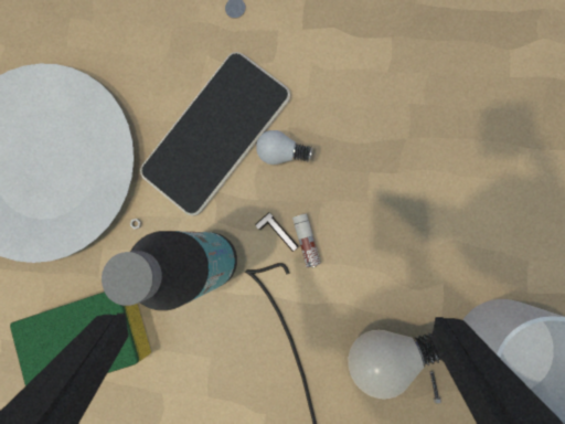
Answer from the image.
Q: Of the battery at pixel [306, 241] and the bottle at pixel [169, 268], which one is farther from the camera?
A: battery
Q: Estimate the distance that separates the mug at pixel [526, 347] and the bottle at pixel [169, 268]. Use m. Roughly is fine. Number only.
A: 0.32
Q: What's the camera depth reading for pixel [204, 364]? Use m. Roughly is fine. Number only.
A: 0.38
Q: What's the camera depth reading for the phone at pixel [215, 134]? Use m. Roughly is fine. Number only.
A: 0.39
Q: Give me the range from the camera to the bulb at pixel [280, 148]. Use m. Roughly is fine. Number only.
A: 0.36
